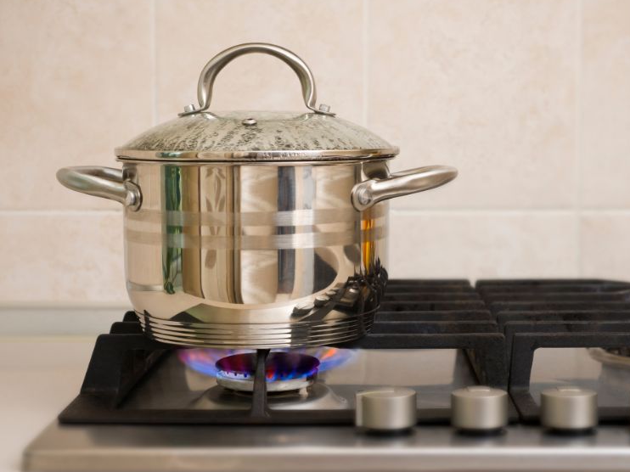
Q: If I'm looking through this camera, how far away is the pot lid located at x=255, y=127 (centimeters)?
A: The estimated depth of the pot lid located at x=255, y=127 from the camera is 99 centimeters.
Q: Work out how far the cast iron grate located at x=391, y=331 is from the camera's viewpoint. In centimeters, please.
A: The cast iron grate located at x=391, y=331 lies at roughly 109 centimeters from the camera.
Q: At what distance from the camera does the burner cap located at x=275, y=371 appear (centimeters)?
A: From the viewpoint of this photo, the burner cap located at x=275, y=371 is 106 centimeters away.
